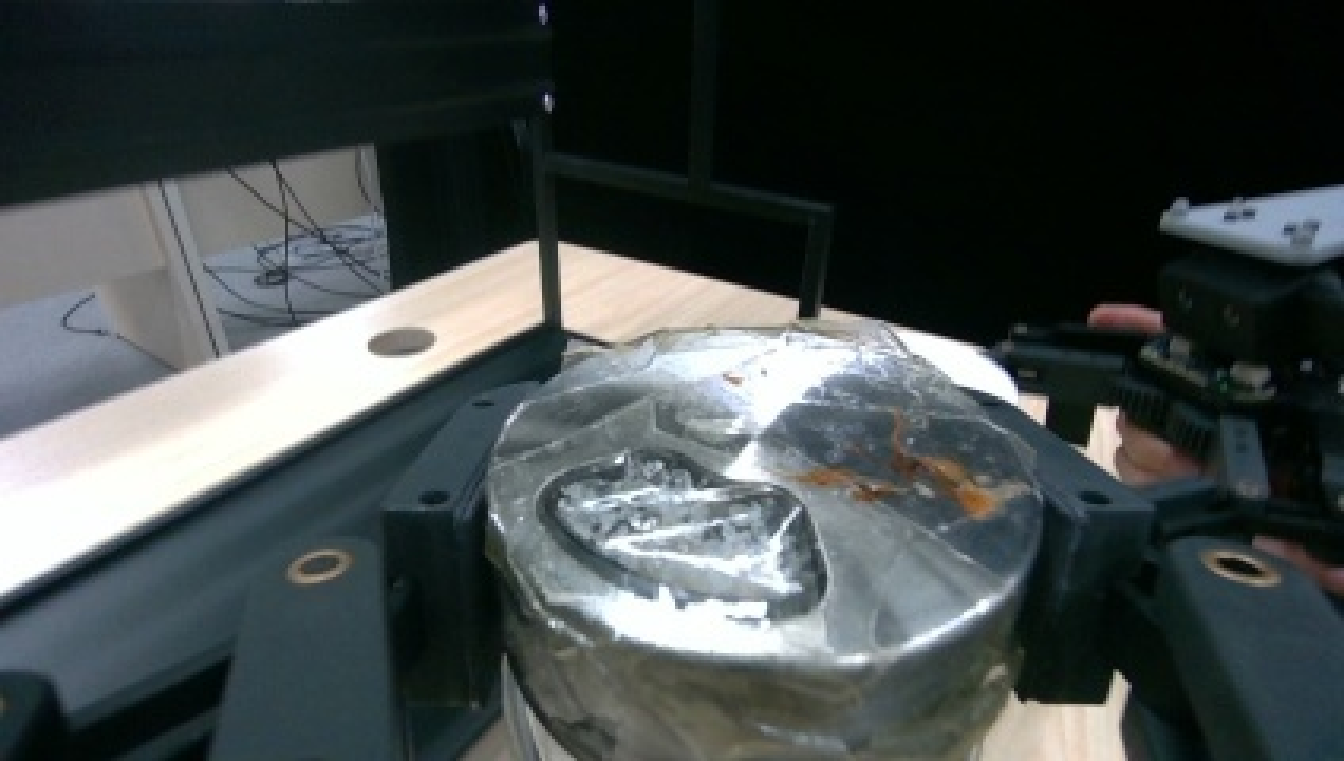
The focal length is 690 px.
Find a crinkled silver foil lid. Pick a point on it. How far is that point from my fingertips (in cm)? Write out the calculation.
Where the fingertips would meet: pixel (731, 427), depth: about 11.4 cm
Crinkled silver foil lid: pixel (768, 502), depth: about 7.4 cm
Ahead = object depth - fingertip depth = 7.4 - 11.4 = -4.0 cm
Right of the fingertips: about 0.1 cm
Down from the fingertips: about 0.6 cm
Straight-line distance = sqrt(ahead^2 + right^2 + down^2) = sqrt((-4.0)^2 + 0.1^2 + 0.6^2) = 4.0 cm
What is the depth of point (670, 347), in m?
0.109
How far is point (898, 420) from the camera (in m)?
0.088
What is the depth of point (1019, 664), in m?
0.077
